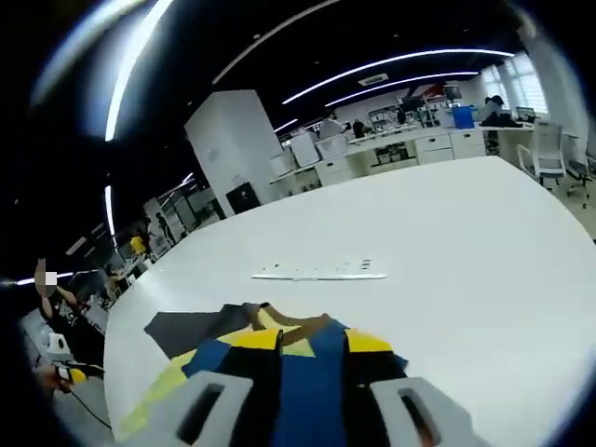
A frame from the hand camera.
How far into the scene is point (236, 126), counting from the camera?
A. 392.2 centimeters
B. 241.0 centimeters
B
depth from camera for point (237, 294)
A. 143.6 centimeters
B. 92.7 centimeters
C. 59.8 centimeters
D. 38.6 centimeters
D
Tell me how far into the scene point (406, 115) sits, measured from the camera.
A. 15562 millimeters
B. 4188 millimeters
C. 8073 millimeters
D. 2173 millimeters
B
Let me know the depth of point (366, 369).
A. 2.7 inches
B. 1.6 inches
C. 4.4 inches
A
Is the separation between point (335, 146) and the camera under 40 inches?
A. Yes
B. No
B
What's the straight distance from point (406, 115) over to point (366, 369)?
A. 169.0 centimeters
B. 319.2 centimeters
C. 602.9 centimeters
C
